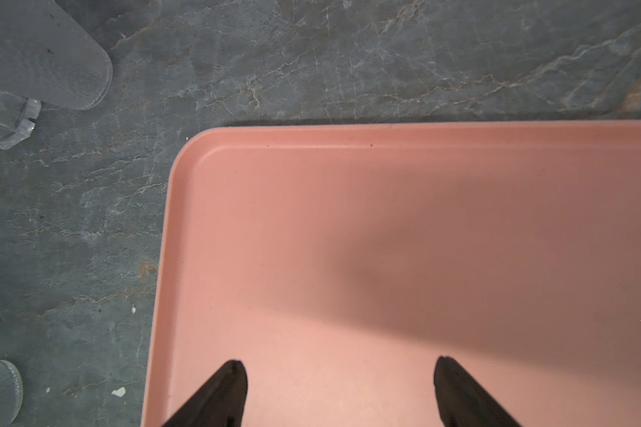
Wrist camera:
Expressed in the hand's own frame, the displacement to the salmon-pink plastic tray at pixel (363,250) is 1.7 centimeters to the right, 0.6 centimeters up and 6.9 centimeters forward.
